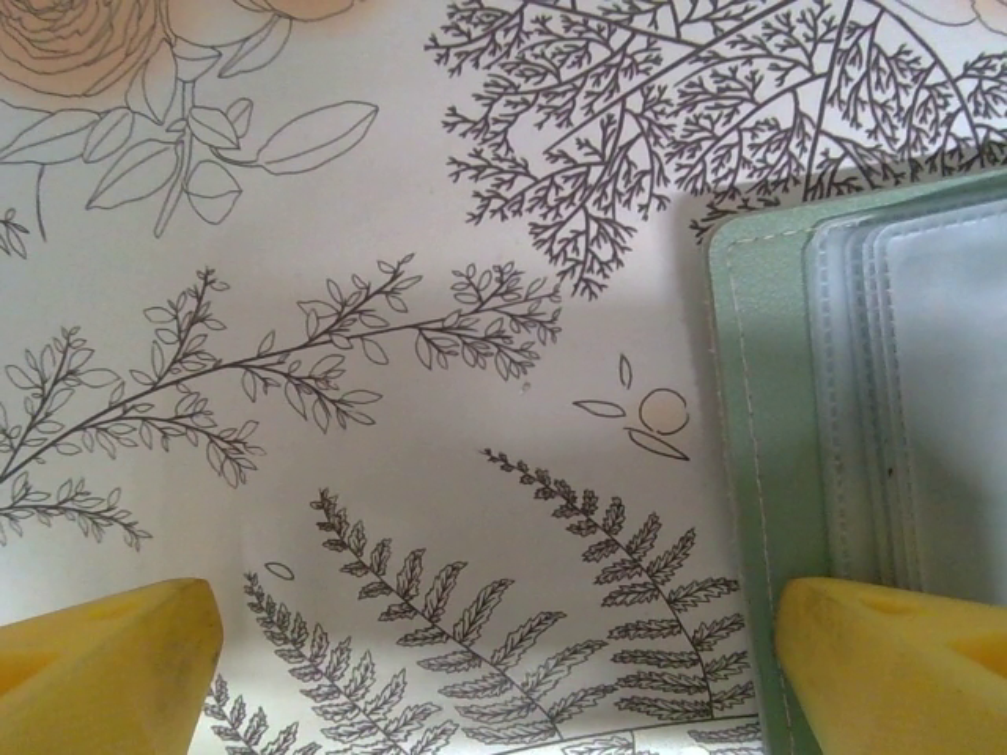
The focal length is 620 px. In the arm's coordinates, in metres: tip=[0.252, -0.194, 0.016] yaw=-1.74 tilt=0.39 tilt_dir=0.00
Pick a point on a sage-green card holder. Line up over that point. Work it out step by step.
Sage-green card holder: at (861, 305)
Where the gripper would land: (522, 589)
Offset right in the image ≈ 0.046 m
Offset up in the image ≈ 0.044 m
Image right, in the arm's axes = (cos(yaw), sin(yaw)) = (cos(-1.74), sin(-1.74)) = (-0.168, -0.986)
Image up, in the arm's axes = (-sin(yaw), cos(yaw)) = (0.986, -0.168)
Move = offset right · image right + offset up · image up = 0.046 · (-0.168, -0.986) + 0.044 · (0.986, -0.168) = (0.036, -0.053) m
New position = tip + move = (0.252, -0.194) + (0.036, -0.053) = (0.288, -0.247) m
Distance to move = √(0.036² + (-0.053)²) = 0.064 m
Lined up to begin with (within 0.02 m)? 0.064 ≥ 0.02, so no
